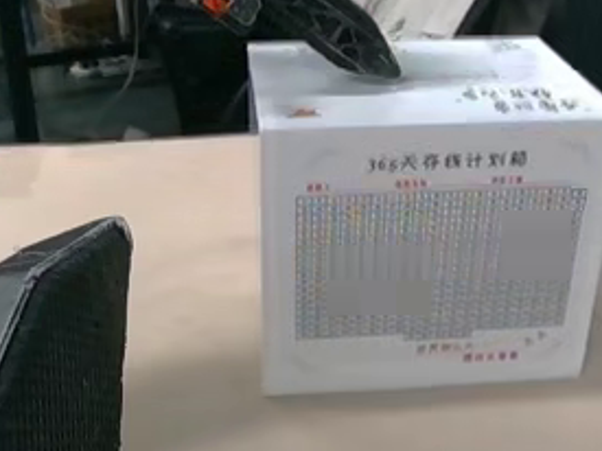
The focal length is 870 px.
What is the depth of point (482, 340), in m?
0.43
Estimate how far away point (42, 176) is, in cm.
61.5
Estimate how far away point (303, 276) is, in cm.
41.8
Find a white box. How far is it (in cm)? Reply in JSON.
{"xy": [434, 202], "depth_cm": 40.6}
